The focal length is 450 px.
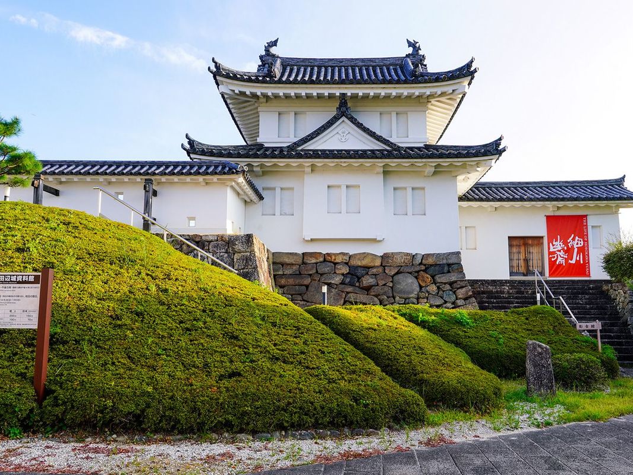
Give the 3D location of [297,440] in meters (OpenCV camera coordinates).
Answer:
(-0.23, 2.44, 5.37)

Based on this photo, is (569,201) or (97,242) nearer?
(97,242)

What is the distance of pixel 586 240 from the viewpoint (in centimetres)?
1820

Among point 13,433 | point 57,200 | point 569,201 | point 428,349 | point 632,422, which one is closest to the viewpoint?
point 13,433

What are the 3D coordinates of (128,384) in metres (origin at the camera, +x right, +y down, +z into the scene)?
(-2.37, 1.86, 5.59)

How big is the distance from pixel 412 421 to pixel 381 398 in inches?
19.7

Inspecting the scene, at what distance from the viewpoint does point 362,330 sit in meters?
8.71

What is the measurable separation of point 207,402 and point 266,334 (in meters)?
1.87

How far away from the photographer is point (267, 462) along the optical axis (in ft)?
15.3

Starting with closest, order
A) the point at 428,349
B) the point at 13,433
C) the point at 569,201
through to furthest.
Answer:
the point at 13,433 < the point at 428,349 < the point at 569,201

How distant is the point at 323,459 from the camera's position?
15.8ft

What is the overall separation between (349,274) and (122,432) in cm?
1020

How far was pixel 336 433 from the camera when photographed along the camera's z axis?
553 centimetres

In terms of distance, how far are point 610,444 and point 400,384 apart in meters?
2.81

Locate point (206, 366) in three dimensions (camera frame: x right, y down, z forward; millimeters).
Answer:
(-1527, 1789, 6169)

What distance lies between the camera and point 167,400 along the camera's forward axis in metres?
5.41

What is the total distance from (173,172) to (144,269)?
623 centimetres

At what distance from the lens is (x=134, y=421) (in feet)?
17.5

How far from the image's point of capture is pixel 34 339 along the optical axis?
6.43m

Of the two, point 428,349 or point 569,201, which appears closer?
point 428,349

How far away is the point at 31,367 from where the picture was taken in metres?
5.90

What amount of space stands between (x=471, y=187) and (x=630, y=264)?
6271 millimetres
